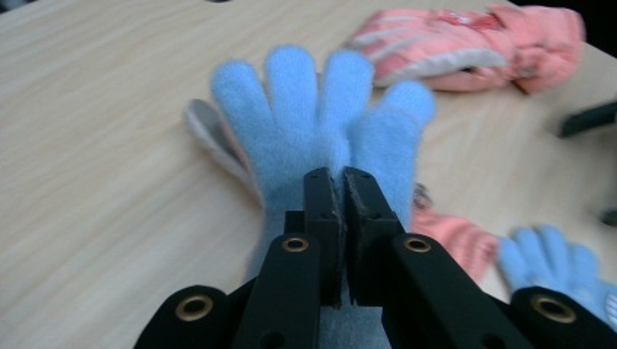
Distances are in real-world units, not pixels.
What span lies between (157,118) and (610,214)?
1.118ft

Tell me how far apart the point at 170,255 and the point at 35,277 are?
7.4 cm

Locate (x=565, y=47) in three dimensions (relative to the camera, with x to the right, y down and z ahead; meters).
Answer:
(0.226, -0.111, 0.274)

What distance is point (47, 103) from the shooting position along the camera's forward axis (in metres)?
0.235

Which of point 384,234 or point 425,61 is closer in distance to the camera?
point 384,234

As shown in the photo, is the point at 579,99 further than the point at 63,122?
Yes

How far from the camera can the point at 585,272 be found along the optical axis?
214 millimetres

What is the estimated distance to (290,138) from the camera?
0.135 meters

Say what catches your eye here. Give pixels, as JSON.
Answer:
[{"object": "fuzzy light blue glove", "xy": [313, 115]}]

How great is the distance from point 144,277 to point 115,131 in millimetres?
112

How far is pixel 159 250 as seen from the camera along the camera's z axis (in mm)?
194

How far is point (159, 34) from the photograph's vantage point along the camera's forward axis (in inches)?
11.14

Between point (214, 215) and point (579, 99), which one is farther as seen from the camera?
point (579, 99)

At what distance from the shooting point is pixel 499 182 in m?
0.248

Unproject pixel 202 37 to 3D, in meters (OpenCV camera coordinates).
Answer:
(-0.095, -0.126, 0.287)

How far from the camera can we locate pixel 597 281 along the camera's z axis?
21.3 cm

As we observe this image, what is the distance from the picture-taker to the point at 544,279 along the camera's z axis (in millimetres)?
203

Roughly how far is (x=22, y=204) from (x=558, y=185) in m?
0.388
